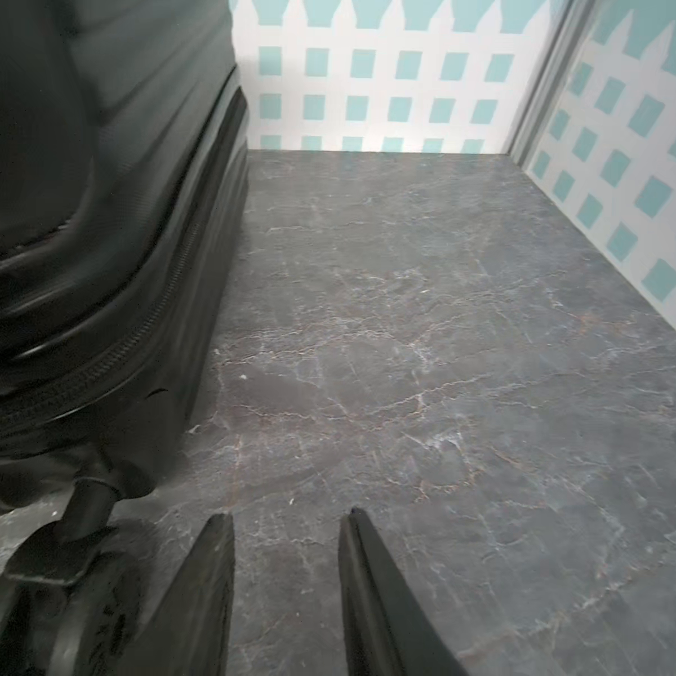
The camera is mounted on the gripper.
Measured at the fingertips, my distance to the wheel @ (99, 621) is 9.6 centimeters.
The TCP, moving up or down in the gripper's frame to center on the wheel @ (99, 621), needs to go 6.4 centimeters down.
